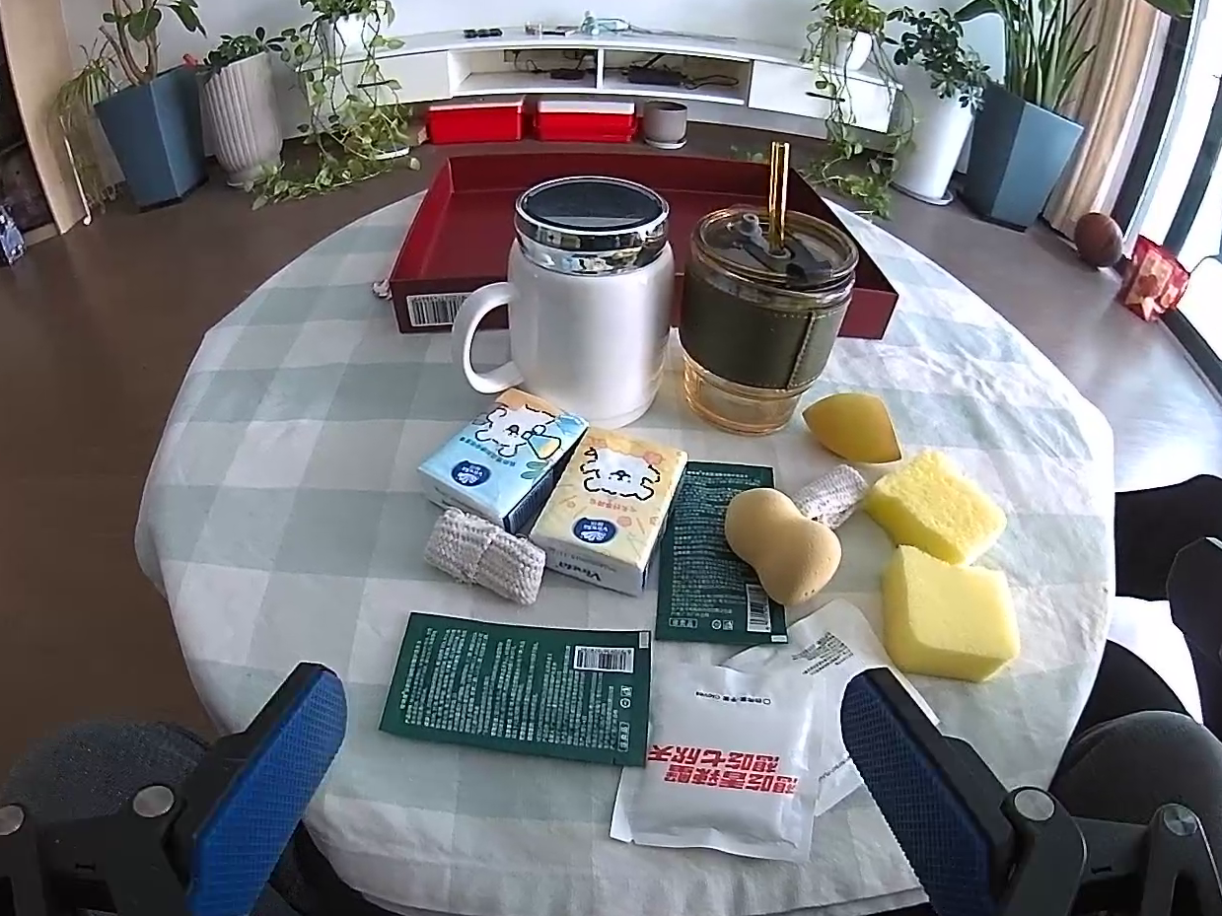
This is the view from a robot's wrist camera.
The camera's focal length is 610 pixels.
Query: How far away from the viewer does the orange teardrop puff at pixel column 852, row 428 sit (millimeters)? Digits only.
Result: 311
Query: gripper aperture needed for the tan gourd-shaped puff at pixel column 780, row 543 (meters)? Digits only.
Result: 0.034
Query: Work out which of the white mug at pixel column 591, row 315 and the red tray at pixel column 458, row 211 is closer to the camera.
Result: white mug
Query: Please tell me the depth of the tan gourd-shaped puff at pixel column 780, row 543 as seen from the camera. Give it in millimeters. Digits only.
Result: 251
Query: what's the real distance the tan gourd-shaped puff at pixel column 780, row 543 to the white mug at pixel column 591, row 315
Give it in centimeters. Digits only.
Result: 13.5
